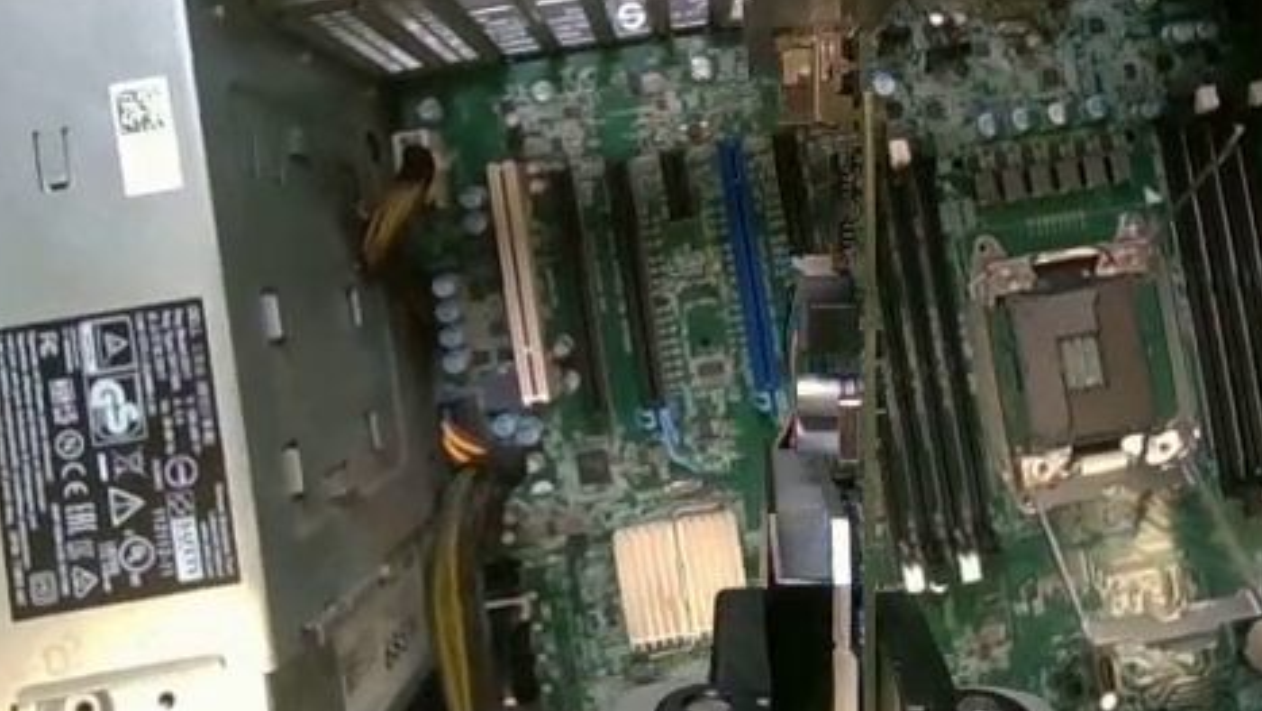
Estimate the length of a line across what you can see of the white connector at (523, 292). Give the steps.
Real span ≈ 8.5 cm
Edge pixels: (502, 163), (541, 403)
Span in pixels = √((541 − 502)² + (403 − 163)²) = 243 px
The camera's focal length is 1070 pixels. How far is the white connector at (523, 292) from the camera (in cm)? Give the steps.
Depth = focal length × real span / span in pixels = 1070 × 8.5 / 243 = 37.4 cm
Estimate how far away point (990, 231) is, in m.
0.393
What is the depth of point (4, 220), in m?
0.237
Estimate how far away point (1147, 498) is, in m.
0.385
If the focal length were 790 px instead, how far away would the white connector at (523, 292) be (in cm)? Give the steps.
Depth = focal length × real span / span in pixels = 790 × 8.5 / 243 = 27.6 cm
